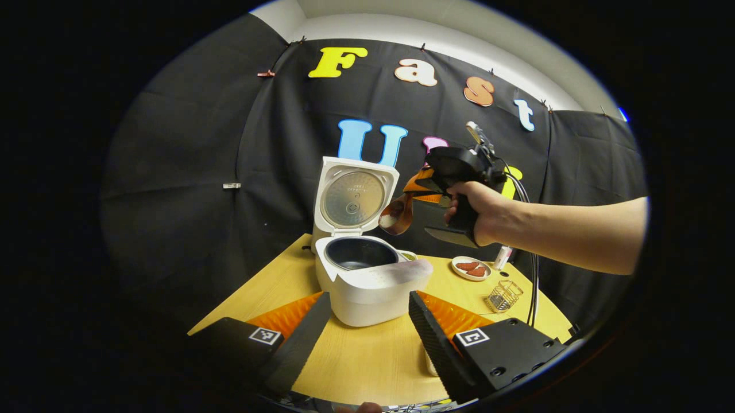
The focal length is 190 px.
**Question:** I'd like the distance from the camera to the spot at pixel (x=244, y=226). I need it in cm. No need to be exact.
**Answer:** about 80 cm

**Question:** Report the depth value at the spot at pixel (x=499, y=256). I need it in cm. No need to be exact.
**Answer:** about 73 cm

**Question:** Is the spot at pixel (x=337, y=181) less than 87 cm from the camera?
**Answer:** yes

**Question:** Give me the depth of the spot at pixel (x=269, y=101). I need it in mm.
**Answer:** about 687 mm

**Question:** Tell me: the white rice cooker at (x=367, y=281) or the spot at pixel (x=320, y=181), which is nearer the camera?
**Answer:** the white rice cooker at (x=367, y=281)

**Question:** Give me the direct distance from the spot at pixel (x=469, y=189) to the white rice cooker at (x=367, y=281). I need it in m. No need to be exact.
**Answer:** about 0.24 m

